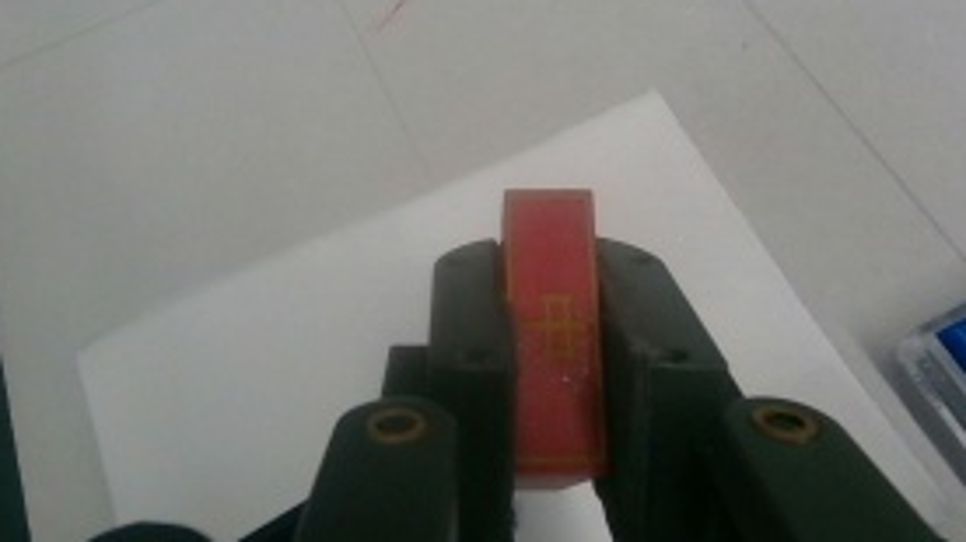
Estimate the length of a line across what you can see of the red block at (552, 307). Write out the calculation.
Actual size ≈ 3.7 cm
Edges: (547, 189), (560, 489)
Size in pixels = √((560 − 547)² + (489 − 189)²) = 300 px
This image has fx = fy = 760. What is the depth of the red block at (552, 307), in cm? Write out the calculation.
Distance from the camera = focal length × actual size ÷ size in pixels = 760 × 3.7 ÷ 300 = 9.4 cm
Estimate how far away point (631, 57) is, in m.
0.187
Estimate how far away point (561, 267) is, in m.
0.093
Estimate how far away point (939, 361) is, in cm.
13.6
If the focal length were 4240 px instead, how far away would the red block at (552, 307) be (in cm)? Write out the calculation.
Distance from the camera = focal length × actual size ÷ size in pixels = 4240 × 3.7 ÷ 300 = 52.3 cm
